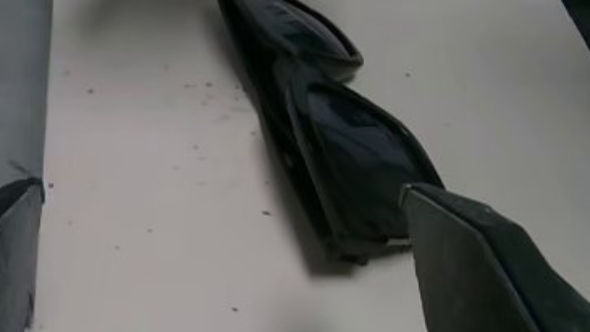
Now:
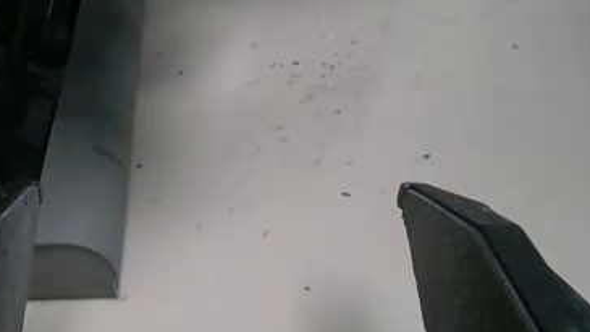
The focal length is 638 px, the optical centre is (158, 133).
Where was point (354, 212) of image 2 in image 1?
[276, 232]
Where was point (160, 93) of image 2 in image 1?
[71, 110]
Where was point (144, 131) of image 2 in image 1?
[55, 149]
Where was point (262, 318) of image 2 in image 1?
out of view
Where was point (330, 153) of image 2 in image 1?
[248, 173]
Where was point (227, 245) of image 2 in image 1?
[149, 266]
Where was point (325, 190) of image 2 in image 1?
[246, 210]
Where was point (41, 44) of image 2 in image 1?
moved
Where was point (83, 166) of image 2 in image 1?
out of view
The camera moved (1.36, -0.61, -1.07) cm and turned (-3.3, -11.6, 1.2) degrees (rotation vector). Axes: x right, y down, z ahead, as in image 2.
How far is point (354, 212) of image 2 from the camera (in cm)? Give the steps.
Same point in image 1: (276, 232)
Lens distortion: small
Without the rotation = (276, 232) rotated by (3.3, 11.6, -1.2) degrees = (417, 195)
Parallax in x = 417 − 354 = 63 px
Pixels from centre = 417 − 158 = 259 px
Depth = (focal length × move right − pixels from centre × move ahead) / parallax = (638 × 1.36 − 259 × (-1.07)) / 63 = (867.68 − (-277.13)) / 63 = 1144.81 / 63 = 18.2 cm
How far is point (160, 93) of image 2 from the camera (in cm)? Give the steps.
Same point in image 1: (71, 110)
Lens distortion: small
Without the rotation = (71, 110) rotated by (3.3, 11.6, -1.2) degrees = (200, 74)
Parallax in x = 200 − 160 = 40 px
Pixels from centre = 200 − 158 = 42 px
Depth = (focal length × move right − pixels from centre × move ahead) / parallax = (638 × 1.36 − 42 × (-1.07)) / 40 = (867.68 − (-44.94)) / 40 = 912.62 / 40 = 22.8 cm
